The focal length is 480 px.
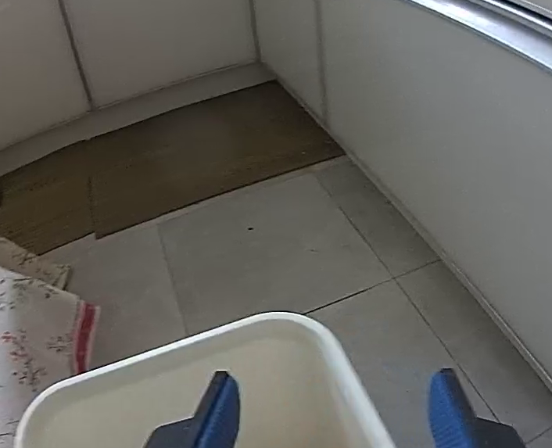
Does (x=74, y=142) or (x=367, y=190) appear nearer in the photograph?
(x=367, y=190)

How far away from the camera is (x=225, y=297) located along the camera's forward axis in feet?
2.227

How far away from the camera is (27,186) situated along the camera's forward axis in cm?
99.6

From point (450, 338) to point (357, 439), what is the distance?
0.353 meters

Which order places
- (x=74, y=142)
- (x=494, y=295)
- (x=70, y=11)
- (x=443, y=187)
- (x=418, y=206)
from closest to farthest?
(x=494, y=295), (x=443, y=187), (x=418, y=206), (x=70, y=11), (x=74, y=142)

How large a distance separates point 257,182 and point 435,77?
0.464 metres

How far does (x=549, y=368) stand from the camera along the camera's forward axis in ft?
1.342

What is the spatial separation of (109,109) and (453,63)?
2.800ft

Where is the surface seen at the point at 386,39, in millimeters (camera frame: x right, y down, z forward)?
(123, -218, 525)

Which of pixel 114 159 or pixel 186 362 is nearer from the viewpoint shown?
pixel 186 362

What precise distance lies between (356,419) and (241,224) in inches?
21.95

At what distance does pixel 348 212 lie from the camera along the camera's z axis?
77.5 cm

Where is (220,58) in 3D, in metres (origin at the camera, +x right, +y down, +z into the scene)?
(-0.135, -0.383, 1.068)

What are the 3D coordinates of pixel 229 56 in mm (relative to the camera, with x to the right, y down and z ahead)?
(-114, -389, 1075)

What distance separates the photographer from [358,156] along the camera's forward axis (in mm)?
728

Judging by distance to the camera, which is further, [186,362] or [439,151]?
[439,151]

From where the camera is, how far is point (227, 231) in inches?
30.88

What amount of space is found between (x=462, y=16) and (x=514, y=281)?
0.854ft

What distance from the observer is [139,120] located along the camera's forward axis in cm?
110.9

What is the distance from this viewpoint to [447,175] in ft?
1.633

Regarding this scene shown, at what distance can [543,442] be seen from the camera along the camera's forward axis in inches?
17.30

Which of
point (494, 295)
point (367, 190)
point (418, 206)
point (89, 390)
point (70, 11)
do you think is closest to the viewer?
point (89, 390)

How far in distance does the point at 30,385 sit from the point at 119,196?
0.614 meters
